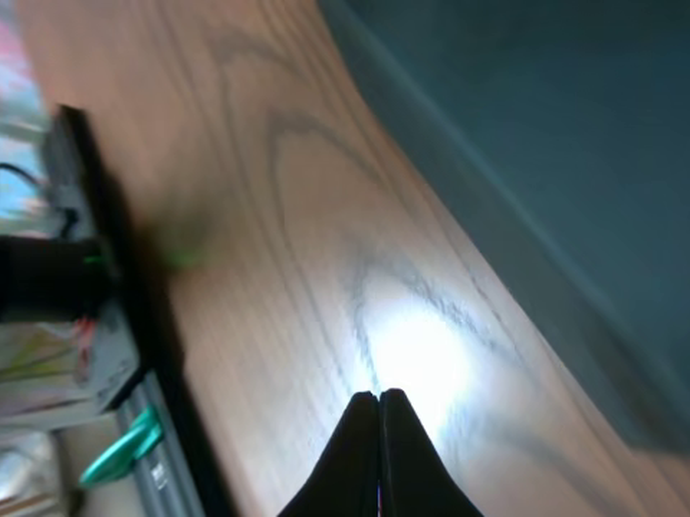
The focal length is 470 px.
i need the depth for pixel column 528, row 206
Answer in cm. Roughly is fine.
11
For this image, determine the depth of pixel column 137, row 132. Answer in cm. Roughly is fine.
41
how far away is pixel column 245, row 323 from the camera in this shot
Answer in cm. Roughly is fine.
30
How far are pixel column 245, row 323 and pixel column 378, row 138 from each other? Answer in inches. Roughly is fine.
6
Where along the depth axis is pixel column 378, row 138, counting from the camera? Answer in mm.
249
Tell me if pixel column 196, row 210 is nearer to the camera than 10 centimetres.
no
